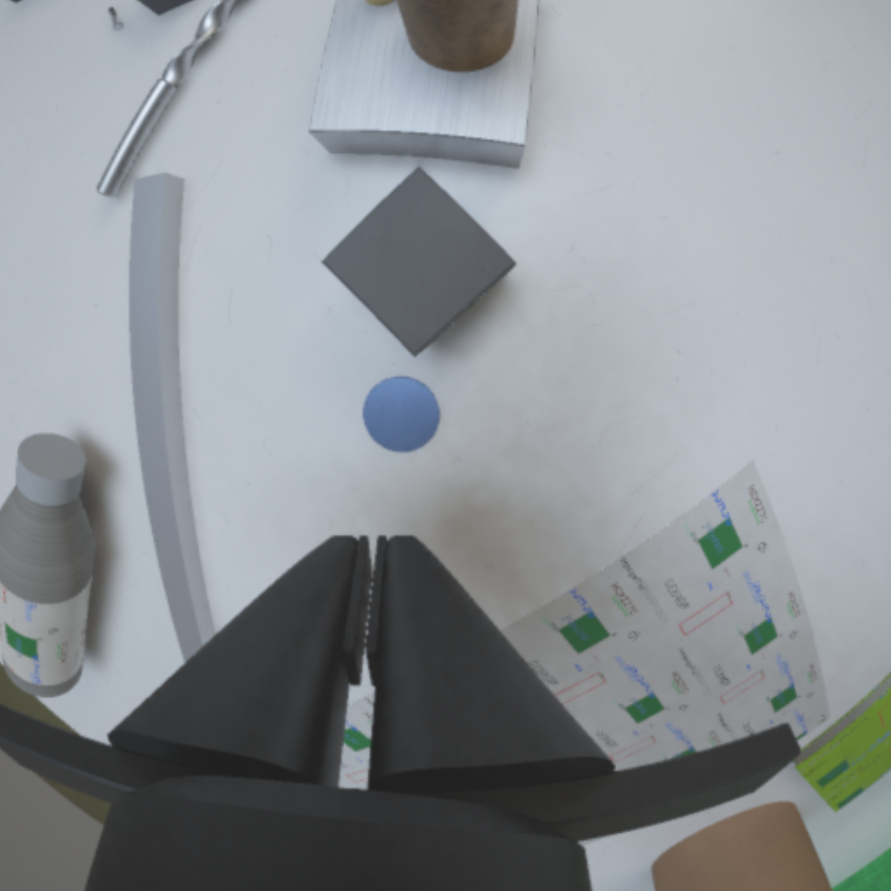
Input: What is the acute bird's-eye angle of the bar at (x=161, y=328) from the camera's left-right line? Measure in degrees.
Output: about 86°
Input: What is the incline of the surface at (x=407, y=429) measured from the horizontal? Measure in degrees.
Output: about 0°
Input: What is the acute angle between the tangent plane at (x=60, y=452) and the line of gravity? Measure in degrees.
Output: about 0°
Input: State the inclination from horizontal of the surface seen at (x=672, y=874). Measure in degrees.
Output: about 89°
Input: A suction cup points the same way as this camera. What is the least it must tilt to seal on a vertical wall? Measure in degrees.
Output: about 73°
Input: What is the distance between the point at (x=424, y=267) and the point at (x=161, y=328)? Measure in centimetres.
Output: about 9.6 centimetres
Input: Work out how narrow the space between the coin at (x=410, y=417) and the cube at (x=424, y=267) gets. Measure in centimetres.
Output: about 1.1 centimetres
